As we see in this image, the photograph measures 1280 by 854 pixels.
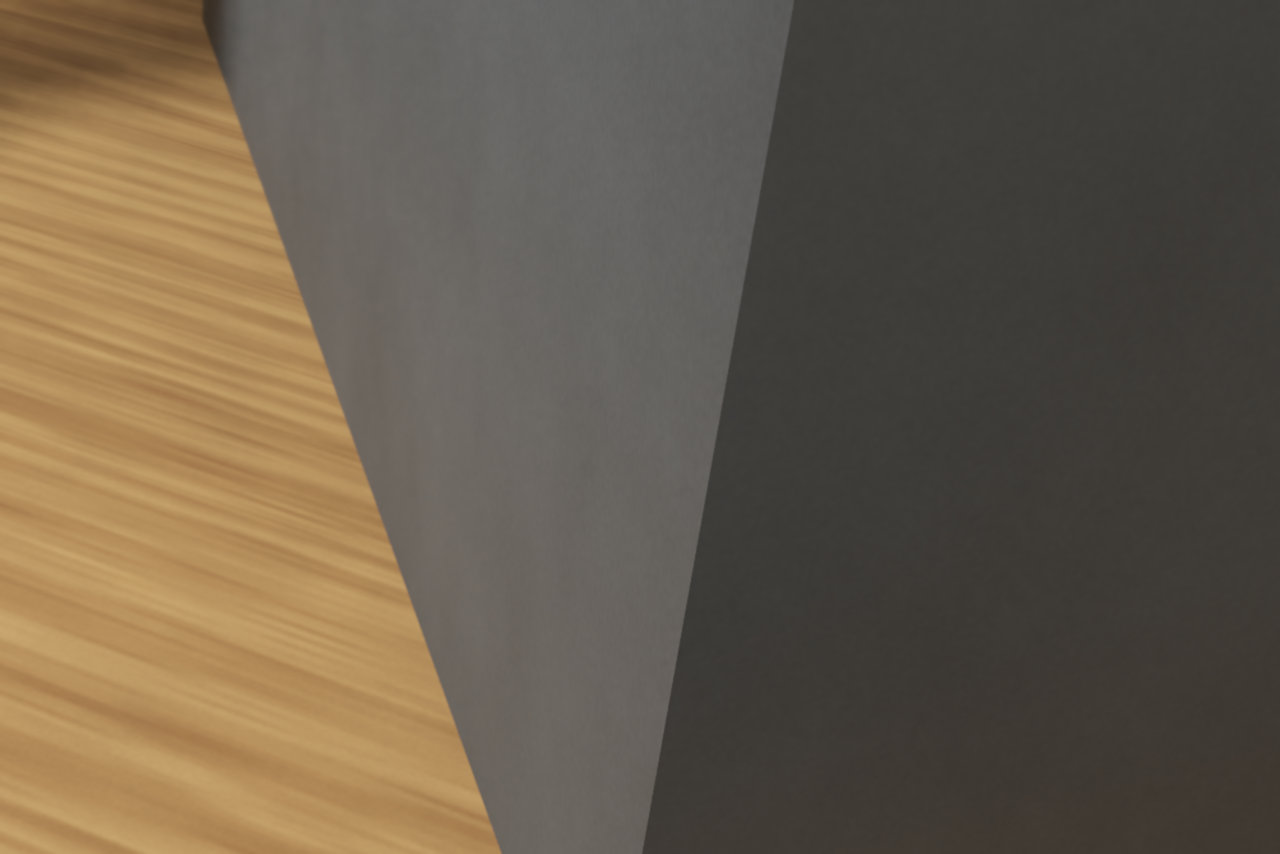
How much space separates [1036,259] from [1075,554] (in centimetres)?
3.6

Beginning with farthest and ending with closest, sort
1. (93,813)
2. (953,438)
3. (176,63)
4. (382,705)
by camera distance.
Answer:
(176,63) > (382,705) > (93,813) > (953,438)

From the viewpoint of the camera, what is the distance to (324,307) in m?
0.363

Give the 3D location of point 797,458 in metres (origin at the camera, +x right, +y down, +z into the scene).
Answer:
(0.015, 0.003, 0.175)

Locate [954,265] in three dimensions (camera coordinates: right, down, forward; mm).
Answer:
(29, -15, 169)

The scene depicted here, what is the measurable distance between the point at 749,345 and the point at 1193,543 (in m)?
0.060

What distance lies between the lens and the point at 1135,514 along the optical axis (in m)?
0.192

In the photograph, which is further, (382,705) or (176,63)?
(176,63)

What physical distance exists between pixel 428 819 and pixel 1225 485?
11.7 cm

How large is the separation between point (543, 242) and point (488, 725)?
0.231 feet

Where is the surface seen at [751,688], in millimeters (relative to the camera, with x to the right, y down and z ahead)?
(11, 26, 188)

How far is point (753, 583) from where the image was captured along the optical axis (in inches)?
7.12

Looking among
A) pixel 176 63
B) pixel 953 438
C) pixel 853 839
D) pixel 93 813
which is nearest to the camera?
pixel 953 438

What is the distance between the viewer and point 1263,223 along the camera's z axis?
17.8 centimetres

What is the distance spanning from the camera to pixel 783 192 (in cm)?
16.0

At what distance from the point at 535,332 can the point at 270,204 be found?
21.6cm

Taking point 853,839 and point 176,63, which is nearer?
point 853,839

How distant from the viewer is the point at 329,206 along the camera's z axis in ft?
1.163

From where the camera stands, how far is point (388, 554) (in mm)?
308

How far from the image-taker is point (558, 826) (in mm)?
223

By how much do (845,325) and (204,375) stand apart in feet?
0.689

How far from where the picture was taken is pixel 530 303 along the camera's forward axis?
0.745ft
